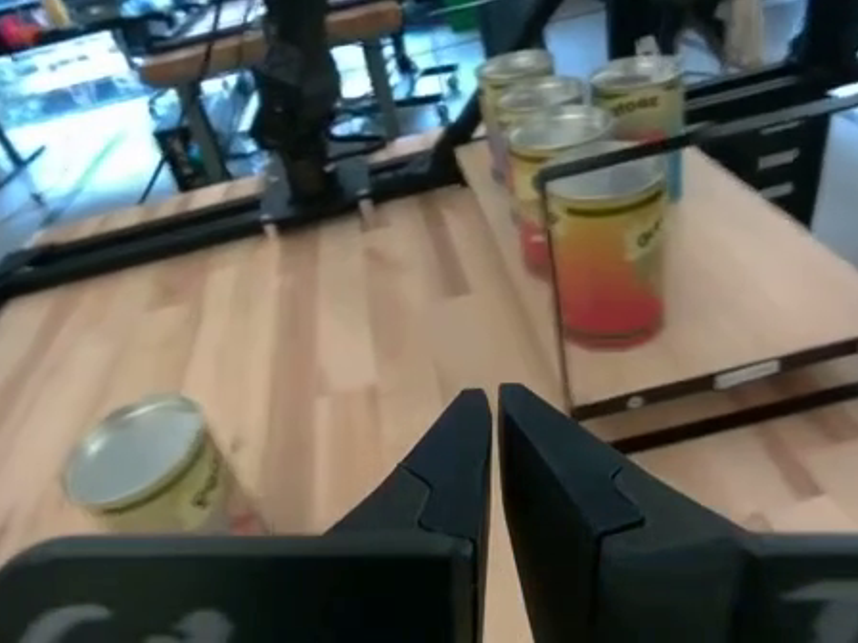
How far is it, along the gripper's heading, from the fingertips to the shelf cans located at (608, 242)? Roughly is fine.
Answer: 21 centimeters along the approach axis.
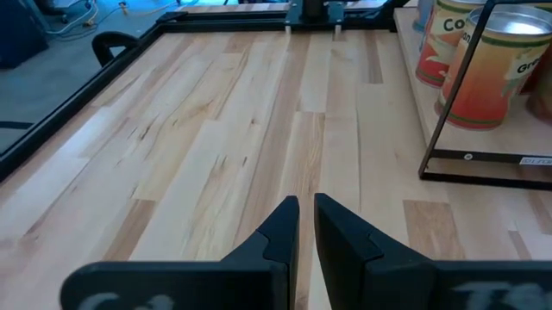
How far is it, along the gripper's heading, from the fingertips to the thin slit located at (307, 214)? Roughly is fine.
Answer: 15 centimeters along the approach axis.
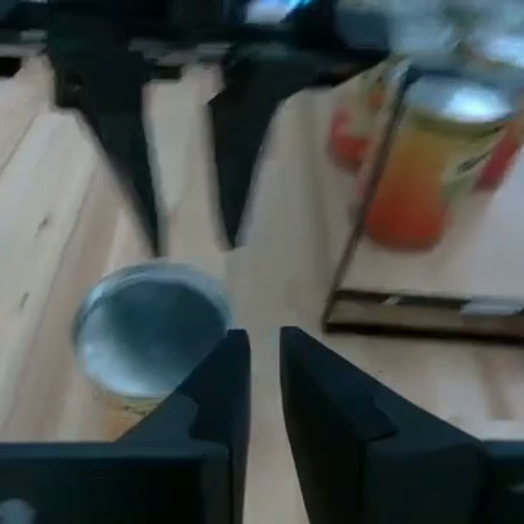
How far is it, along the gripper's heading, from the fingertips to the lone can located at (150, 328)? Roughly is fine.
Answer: 8 centimeters along the approach axis.
